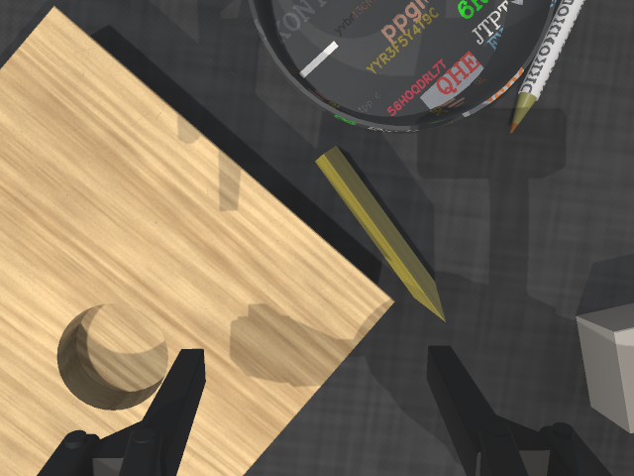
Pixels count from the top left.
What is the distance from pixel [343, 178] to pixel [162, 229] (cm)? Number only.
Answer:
8
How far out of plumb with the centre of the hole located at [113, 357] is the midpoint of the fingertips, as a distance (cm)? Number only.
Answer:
8
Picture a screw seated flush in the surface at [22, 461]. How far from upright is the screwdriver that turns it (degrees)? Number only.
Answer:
0
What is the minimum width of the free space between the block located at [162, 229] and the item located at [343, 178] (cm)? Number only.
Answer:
1
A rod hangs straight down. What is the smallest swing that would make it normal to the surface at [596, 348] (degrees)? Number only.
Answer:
90
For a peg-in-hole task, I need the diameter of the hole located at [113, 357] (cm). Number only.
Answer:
4
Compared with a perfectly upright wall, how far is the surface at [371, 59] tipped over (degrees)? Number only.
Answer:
90
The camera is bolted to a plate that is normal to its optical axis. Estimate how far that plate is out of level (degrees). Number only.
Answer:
6
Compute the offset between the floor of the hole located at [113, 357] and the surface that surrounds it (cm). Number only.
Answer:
2
